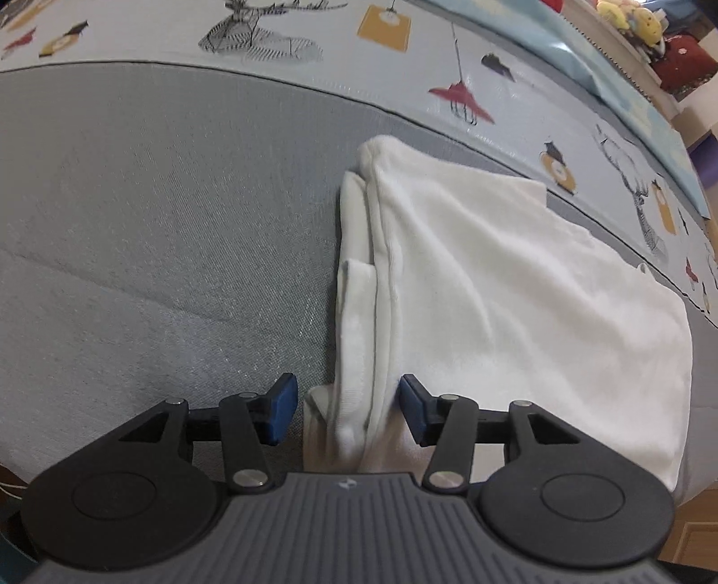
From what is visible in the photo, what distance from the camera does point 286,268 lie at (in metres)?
0.20

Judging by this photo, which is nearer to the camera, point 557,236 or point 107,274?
point 107,274

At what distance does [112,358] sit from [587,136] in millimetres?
634

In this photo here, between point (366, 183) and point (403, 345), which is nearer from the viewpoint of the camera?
point (403, 345)

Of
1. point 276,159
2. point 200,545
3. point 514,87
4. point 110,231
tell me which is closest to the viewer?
point 200,545

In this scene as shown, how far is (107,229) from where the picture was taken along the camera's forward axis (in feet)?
0.55

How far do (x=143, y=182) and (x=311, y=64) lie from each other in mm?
188

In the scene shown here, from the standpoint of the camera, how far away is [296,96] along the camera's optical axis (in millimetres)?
237

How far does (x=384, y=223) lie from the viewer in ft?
0.58

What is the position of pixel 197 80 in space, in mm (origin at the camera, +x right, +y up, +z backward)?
(-133, 190, -216)

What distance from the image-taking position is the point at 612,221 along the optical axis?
33.3cm

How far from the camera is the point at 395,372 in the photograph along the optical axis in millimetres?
154

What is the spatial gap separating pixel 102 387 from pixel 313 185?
0.19m

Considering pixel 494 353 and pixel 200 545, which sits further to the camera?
pixel 494 353

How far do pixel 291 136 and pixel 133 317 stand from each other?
6.56 inches

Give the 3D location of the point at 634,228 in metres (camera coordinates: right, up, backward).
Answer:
(0.419, 0.110, -0.356)

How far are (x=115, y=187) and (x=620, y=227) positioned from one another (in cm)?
55.0

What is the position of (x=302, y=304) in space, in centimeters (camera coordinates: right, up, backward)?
(-3.0, -0.1, -19.4)

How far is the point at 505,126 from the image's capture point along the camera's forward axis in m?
0.31

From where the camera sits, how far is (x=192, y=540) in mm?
41

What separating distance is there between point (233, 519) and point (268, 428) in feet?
0.16

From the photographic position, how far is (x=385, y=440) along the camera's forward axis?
0.484 feet

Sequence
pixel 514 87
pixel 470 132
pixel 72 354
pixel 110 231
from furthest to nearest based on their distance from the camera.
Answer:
pixel 514 87 → pixel 470 132 → pixel 110 231 → pixel 72 354
